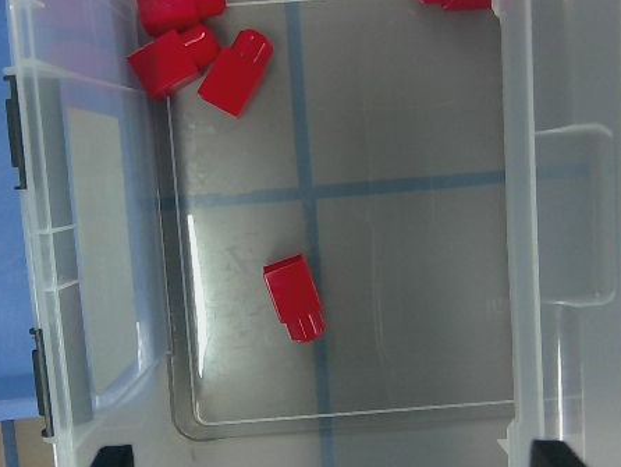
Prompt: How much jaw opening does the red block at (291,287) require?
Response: About 3.0 centimetres.

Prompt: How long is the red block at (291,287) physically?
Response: About 5.8 centimetres.

